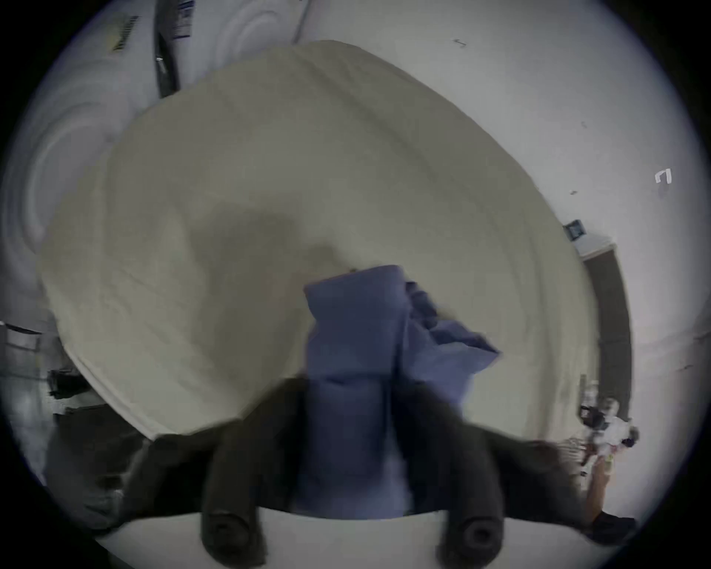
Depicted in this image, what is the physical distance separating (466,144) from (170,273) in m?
0.679

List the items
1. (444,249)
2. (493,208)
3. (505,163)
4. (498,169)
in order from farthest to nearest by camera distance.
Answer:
(505,163) > (498,169) > (493,208) > (444,249)

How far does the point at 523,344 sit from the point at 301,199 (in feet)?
1.456

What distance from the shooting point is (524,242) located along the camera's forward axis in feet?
1.344

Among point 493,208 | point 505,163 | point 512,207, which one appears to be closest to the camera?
point 493,208

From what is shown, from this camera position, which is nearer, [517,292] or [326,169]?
[326,169]

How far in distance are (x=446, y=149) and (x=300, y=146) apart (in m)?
0.327

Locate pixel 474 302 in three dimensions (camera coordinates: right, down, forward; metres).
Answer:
(0.172, 0.024, 0.274)

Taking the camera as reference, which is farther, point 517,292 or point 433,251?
point 517,292

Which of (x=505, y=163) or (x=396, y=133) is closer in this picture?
(x=396, y=133)

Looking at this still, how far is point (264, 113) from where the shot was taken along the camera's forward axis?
0.225 m

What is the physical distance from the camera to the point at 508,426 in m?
0.259

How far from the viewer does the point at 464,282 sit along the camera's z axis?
0.900ft

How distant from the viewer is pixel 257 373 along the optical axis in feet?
0.539

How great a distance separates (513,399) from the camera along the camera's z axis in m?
0.270

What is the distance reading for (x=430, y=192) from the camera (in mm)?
296

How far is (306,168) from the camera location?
22.7cm

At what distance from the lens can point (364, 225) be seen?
0.235 metres

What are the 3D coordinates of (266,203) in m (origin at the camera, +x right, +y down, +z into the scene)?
(-0.094, -0.086, 0.198)

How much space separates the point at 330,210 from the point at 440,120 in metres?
0.503

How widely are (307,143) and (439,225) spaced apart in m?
0.218

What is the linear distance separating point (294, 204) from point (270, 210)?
0.086 feet

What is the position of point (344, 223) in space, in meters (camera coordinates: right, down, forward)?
(-0.013, -0.068, 0.225)
